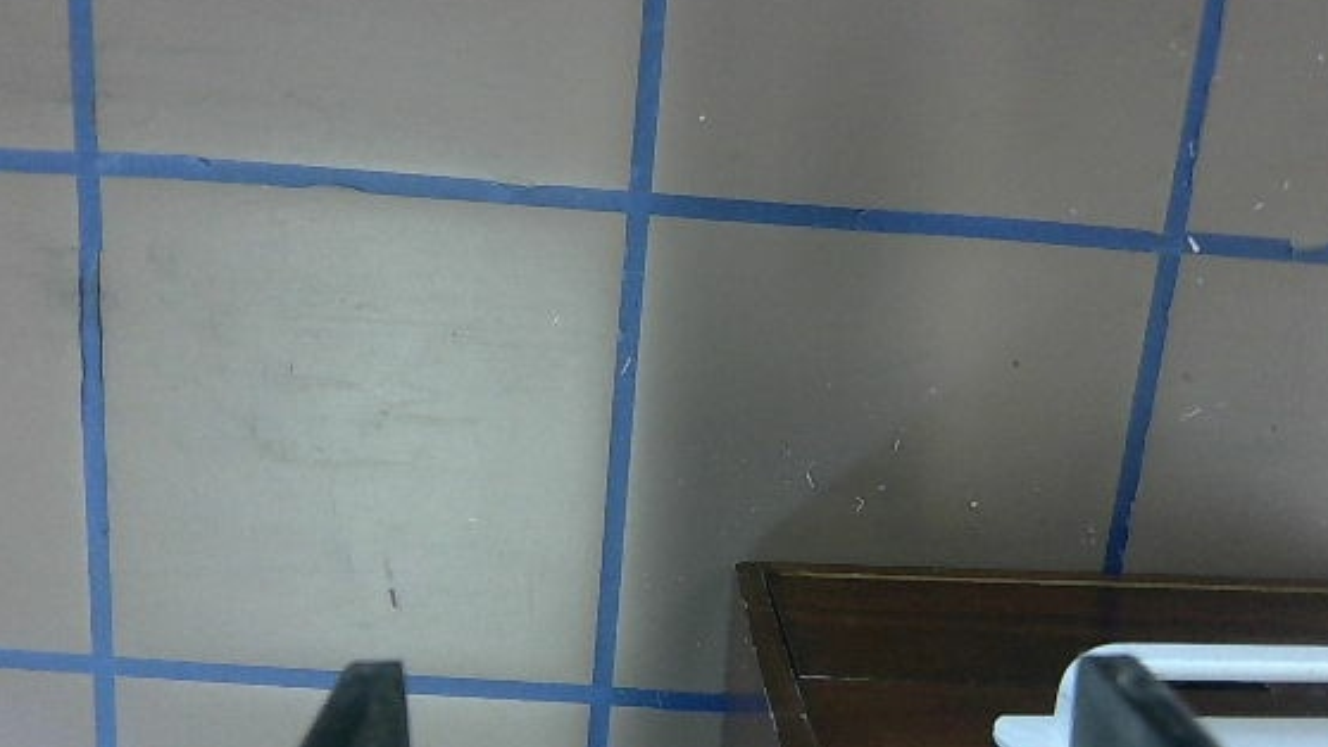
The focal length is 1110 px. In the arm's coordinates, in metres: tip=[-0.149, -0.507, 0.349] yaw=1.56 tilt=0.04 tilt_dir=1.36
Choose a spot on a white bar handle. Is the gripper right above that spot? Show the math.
White bar handle: at (1298, 745)
Spot straight below the gripper: (672, 321)
Error right in the image: about 0.210 m
Error up in the image: about -0.131 m
Image right, in the arm's axes = (cos(yaw), sin(yaw)) = (cos(1.56), sin(1.56)) = (0.011, 1.000)
Image up, in the arm's axes = (-sin(yaw), cos(yaw)) = (-1.000, 0.011)
Move = error right * image right + error up * image up = 0.210 * (0.011, 1.000) + (-0.131) * (-1.000, 0.011) = (0.133, 0.209) m
Goal = tip + move = (-0.149, -0.507) + (0.133, 0.209) = (-0.016, -0.298) m
Length of the move = sqrt(0.133^2 + 0.209^2) = 0.248 m
Lined up (within 0.02 m)? 0.248 >= 0.02, so no
